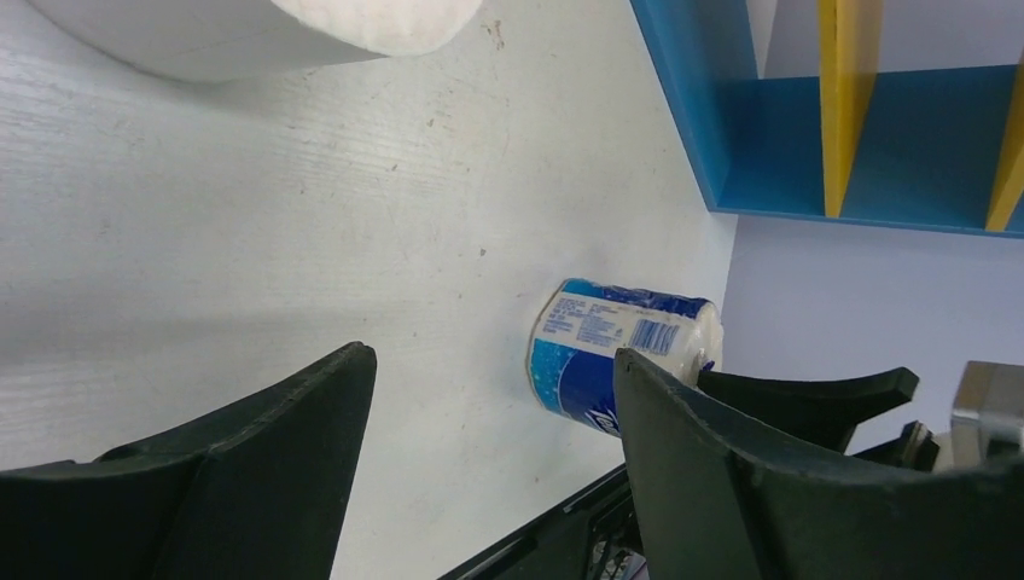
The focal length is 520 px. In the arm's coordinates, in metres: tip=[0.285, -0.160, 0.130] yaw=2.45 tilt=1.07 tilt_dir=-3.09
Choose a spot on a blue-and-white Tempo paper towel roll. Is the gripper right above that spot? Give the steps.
Blue-and-white Tempo paper towel roll: at (599, 319)
Where the gripper would land: (267, 291)
Gap right in the image ≈ 0.208 m
Gap up in the image ≈ -0.052 m
Image right, in the arm's axes = (cos(yaw), sin(yaw)) = (cos(2.45), sin(2.45)) = (-0.770, 0.638)
Image up, in the arm's axes = (-sin(yaw), cos(yaw)) = (-0.638, -0.770)
Move = gap right · image right + gap up · image up = 0.208 · (-0.770, 0.638) + (-0.052) · (-0.638, -0.770) = (-0.127, 0.173) m
Target = tip + move = (0.285, -0.160) + (-0.127, 0.173) = (0.158, 0.013) m
Length of the move = √((-0.127)² + 0.173²) = 0.215 m
Lined up (within 0.02 m)? 0.215 ≥ 0.02, so no
